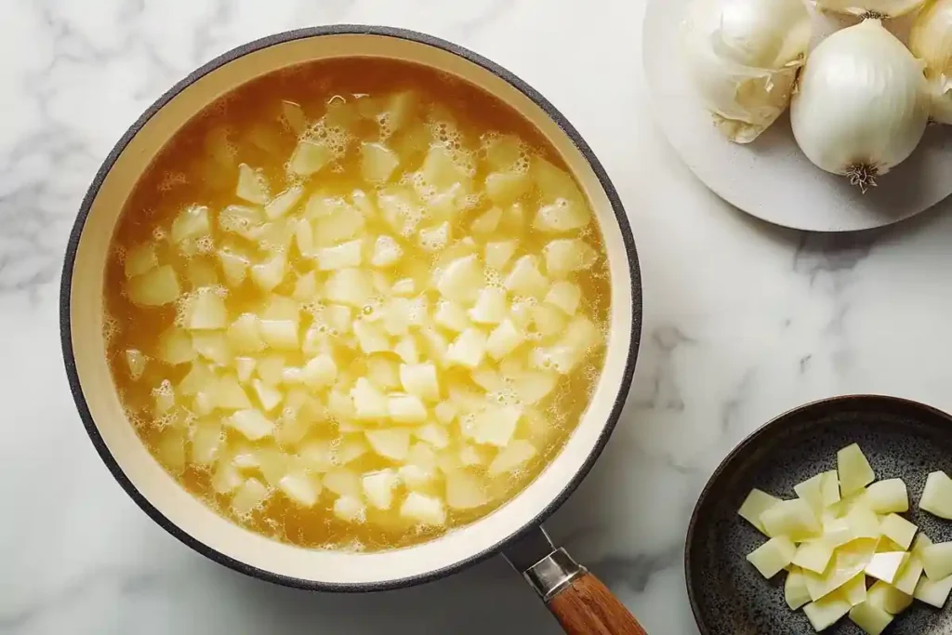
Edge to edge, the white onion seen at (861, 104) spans 0.061 meters.
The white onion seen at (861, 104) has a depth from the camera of 0.694 meters.
